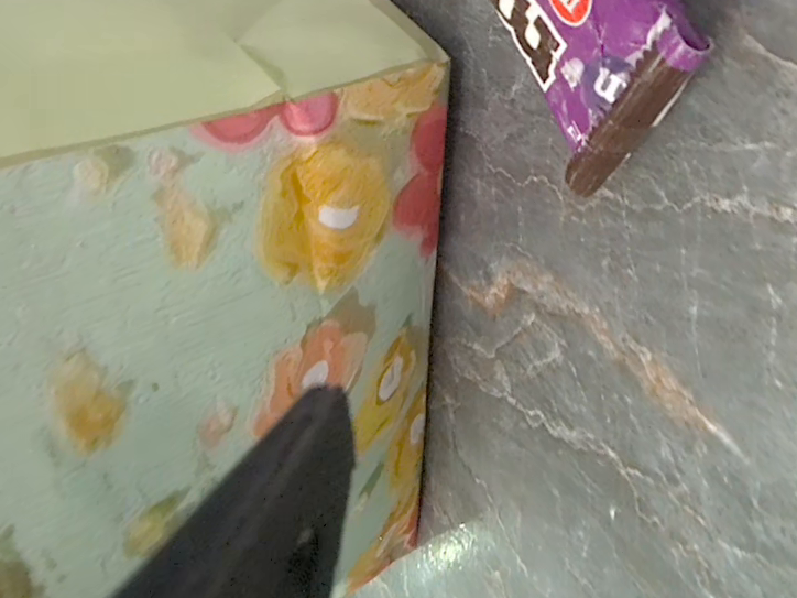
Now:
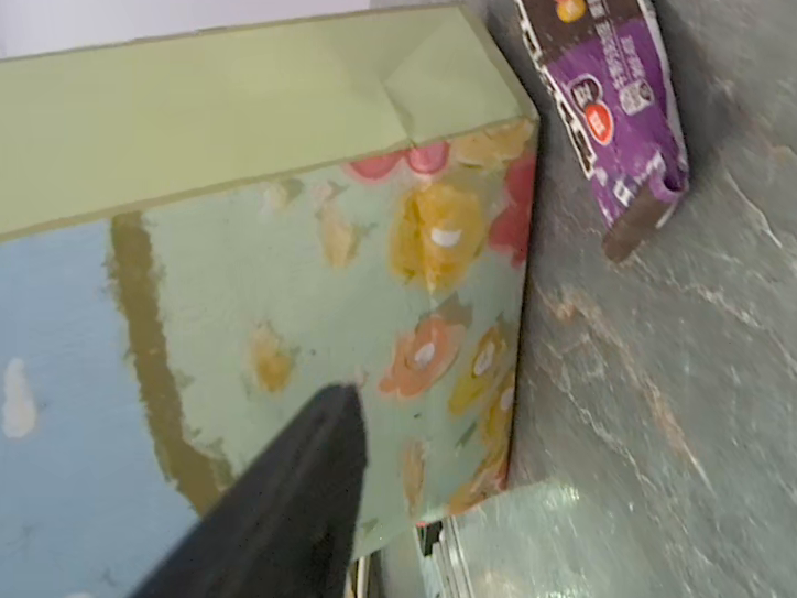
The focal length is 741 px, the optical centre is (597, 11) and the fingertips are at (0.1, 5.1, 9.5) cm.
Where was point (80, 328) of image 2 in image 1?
out of view
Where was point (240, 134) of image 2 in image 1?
[27, 106]
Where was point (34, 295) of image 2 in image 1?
out of view
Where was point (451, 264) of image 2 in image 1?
[347, 253]
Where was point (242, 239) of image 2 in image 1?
[39, 235]
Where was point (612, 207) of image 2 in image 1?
[586, 114]
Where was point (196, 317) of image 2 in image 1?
out of view
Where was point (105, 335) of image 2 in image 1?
out of view
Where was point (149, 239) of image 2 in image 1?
out of view
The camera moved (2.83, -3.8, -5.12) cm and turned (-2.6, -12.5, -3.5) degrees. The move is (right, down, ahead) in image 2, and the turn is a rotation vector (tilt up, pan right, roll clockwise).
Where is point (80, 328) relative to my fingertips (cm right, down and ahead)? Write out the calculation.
Match in image 1: out of view, so can't triangulate
Depth by eye ≈ 23.2 cm
Right of the camera ≈ -16.2 cm
Down from the camera ≈ 9.3 cm
Offset = (right, down, depth) - fingertips = (-16.2, 9.3, 23.2) - (0.1, 5.1, 9.5) = (-16.3, 4.2, 13.7) cm
Between the fingers? no
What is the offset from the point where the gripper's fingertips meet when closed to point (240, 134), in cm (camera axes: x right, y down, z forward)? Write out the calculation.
Match in image 1: (27, 106)
Lens distortion: small
With the camera's turn undone = (27, 106) rotated by (2.6, 12.5, 3.5) degrees = (249, 36)
Shift in y = 36 - 134 = -98 px
Pixels from centre = 36 - 11 = 25 px
Depth = (focal length · move down - pixels from centre · move ahead) / shift = (741 · (-3.8) - 25 · (-5.12)) / (-98) = (-2815.8 - (-128)) / (-98) = -2687.8 / (-98) = 27.4 cm
Right of the camera ≈ -13.2 cm
Down from the camera ≈ 4.3 cm
Offset = (right, down, depth) - fingertips = (-13.2, 4.3, 27.4) - (0.1, 5.1, 9.5) = (-13.3, -0.8, 17.9) cm
Between the fingers? no
